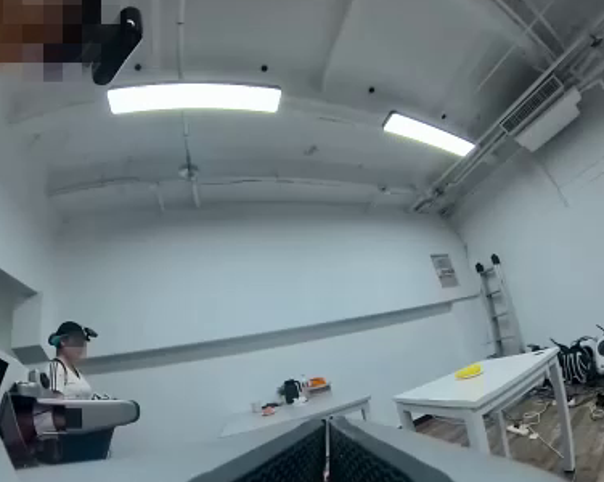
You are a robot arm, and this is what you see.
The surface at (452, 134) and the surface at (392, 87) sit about 2.6 ft from each other.
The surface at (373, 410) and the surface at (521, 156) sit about 13.1 ft from each other.
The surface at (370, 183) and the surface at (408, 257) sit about 3.8 ft from each other.
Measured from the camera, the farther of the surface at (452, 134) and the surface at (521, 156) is the surface at (521, 156).
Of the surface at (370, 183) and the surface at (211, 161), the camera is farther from the surface at (370, 183).
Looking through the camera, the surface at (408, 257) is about 10.8 ft away.
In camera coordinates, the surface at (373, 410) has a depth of 7.1 ft.
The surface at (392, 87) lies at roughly 7.9 ft from the camera.
